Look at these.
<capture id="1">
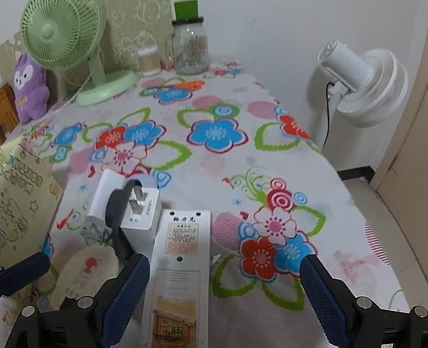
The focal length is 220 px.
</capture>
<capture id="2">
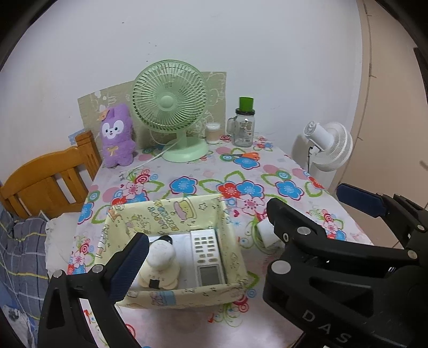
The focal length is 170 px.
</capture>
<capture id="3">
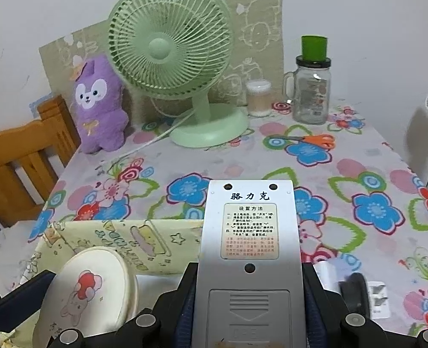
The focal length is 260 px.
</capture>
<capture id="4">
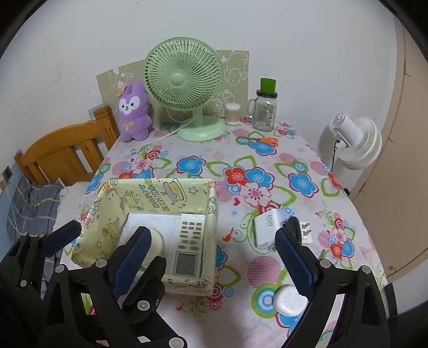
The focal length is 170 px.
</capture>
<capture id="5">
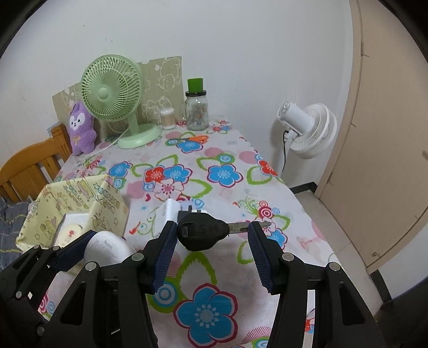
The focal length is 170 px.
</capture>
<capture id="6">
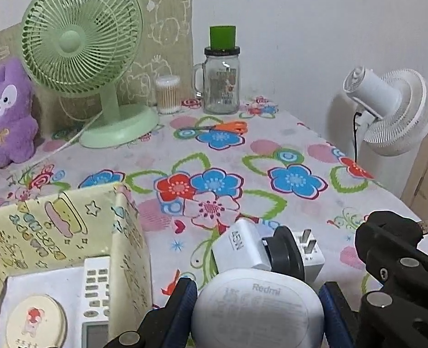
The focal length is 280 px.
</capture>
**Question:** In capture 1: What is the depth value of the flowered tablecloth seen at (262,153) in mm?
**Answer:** 263

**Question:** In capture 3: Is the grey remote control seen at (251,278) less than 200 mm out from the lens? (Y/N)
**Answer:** Y.

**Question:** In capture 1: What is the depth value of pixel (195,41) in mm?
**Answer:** 427

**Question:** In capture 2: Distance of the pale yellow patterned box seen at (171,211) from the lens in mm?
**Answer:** 264

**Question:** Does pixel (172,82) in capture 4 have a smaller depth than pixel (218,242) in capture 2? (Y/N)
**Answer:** N.

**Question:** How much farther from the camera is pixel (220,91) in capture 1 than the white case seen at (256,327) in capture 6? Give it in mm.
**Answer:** 311

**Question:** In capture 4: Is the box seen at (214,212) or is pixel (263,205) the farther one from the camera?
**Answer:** pixel (263,205)

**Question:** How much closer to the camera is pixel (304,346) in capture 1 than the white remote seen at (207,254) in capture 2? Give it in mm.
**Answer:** 141

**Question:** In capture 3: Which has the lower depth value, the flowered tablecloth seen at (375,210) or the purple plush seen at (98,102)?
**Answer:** flowered tablecloth

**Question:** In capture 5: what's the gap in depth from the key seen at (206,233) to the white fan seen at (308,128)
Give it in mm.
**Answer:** 492

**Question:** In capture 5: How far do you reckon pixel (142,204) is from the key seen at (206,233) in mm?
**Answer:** 240

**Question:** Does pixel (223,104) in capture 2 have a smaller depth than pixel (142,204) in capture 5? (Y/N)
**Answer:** N.

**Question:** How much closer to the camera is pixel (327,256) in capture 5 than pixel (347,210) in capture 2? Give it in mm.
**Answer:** 880

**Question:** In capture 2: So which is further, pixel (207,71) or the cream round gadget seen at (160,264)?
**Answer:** pixel (207,71)

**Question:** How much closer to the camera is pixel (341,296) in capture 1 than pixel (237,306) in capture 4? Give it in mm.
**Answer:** 125

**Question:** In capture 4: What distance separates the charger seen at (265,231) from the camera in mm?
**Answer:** 247

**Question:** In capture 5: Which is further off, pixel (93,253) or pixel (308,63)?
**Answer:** pixel (308,63)

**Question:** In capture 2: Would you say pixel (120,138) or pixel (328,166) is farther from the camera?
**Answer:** pixel (328,166)

